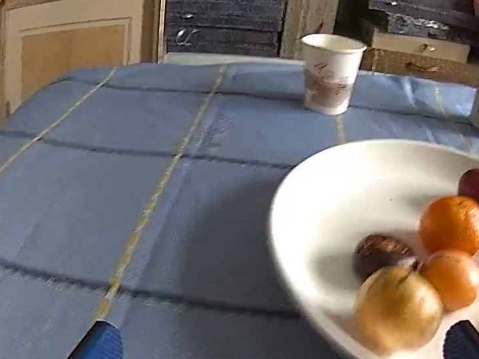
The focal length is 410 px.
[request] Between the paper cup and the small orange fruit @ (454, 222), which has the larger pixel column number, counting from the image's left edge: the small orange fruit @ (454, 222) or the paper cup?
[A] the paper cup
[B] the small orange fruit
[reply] [B] the small orange fruit
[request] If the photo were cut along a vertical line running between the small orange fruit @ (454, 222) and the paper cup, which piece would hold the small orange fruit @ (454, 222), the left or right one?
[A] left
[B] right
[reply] [B] right
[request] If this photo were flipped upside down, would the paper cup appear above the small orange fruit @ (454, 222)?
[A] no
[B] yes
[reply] [A] no
